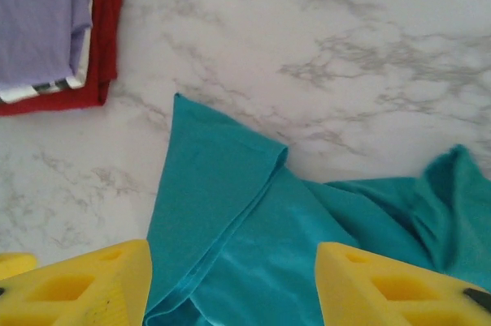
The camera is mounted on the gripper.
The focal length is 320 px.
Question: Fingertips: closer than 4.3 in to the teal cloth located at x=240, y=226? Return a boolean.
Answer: False

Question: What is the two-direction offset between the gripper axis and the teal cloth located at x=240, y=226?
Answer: 0.2 in to the right, then 5.8 in down

